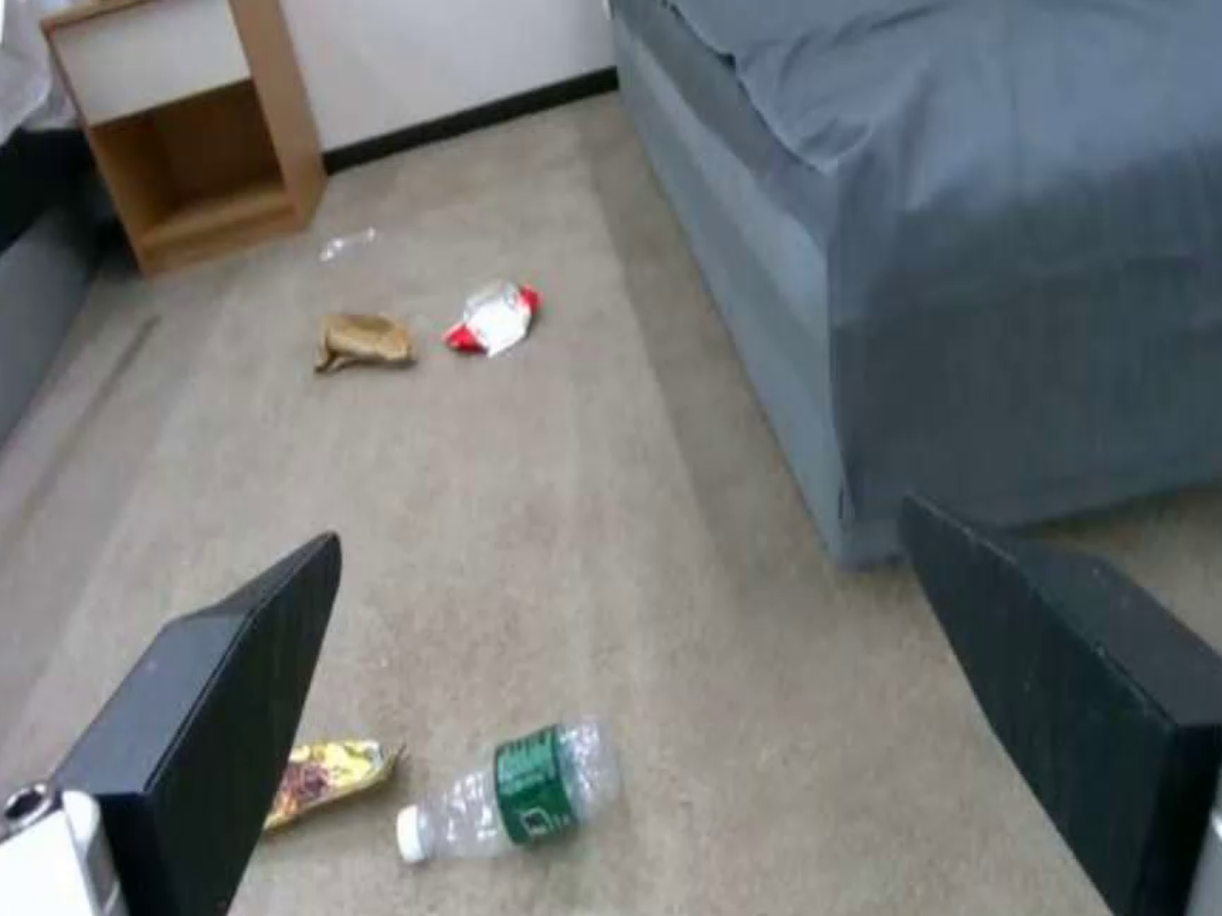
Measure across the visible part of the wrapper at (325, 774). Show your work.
True span: about 5.8 cm
Opposite edges: (311, 743), (337, 801)
Span in pixels = sqrt((337 - 311)^2 + (801 - 743)^2) = 64 px
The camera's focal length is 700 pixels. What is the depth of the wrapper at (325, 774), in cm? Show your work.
Distance from the camera = focal length * true span / span in pixels = 700 * 5.8 / 64 = 63.4 cm
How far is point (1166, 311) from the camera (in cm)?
49.5
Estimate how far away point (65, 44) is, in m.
1.42
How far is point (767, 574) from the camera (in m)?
0.70
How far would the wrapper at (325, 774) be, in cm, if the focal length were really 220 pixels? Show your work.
Distance from the camera = focal length * true span / span in pixels = 220 * 5.8 / 64 = 19.9 cm
